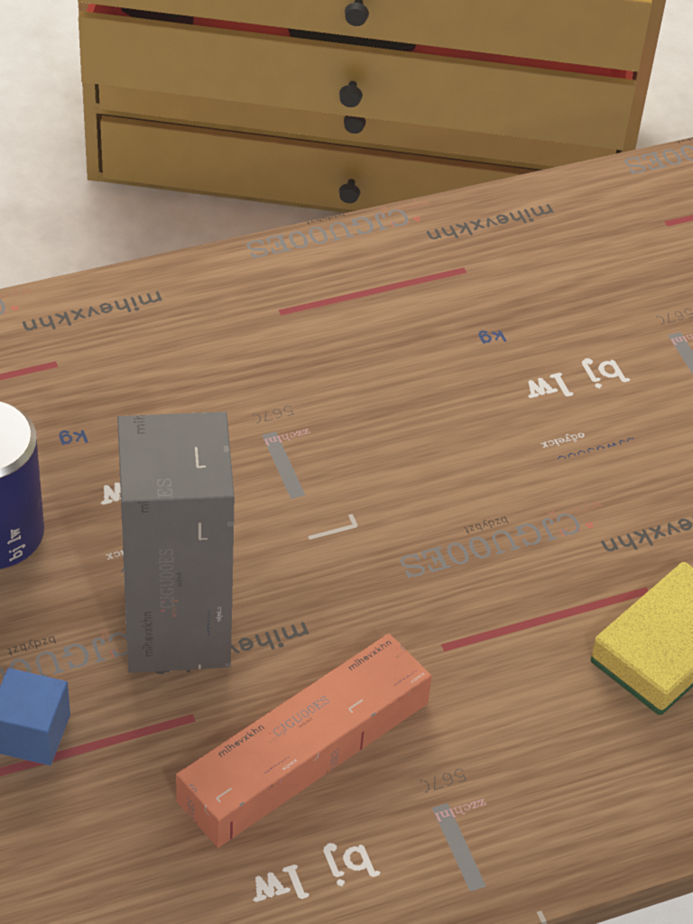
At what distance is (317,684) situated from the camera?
4.781ft

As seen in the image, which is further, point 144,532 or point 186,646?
point 186,646

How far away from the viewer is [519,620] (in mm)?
1546

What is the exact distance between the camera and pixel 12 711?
1.42 m

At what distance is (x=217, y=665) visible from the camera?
59.12 inches

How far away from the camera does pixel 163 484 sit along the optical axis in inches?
53.71

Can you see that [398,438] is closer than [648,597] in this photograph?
No

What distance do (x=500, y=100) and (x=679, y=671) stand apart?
114.4cm

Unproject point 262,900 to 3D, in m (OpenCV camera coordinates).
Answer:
(-0.055, 0.285, 1.389)

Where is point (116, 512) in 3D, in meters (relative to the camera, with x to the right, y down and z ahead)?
(-0.171, 0.037, 1.591)

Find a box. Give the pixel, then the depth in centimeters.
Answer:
(302, 740), 142.8 centimeters

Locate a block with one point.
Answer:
(32, 716)

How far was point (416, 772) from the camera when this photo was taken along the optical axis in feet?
4.78

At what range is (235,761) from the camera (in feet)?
4.64

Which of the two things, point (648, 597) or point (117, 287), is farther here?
point (117, 287)

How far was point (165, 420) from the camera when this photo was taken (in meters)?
1.40

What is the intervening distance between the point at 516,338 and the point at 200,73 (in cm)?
91.1

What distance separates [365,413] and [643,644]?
30.4cm

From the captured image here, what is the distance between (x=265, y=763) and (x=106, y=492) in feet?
0.94
